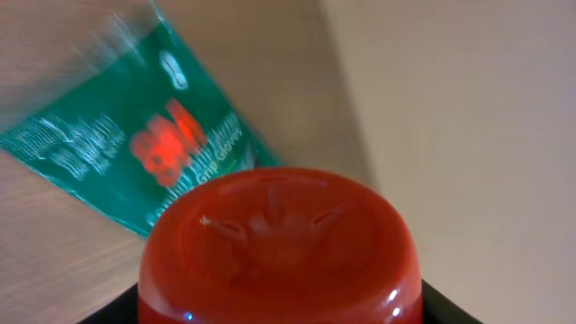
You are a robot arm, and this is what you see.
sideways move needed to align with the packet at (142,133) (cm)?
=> left: 10.4 cm
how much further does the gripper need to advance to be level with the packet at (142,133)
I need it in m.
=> 0.127 m
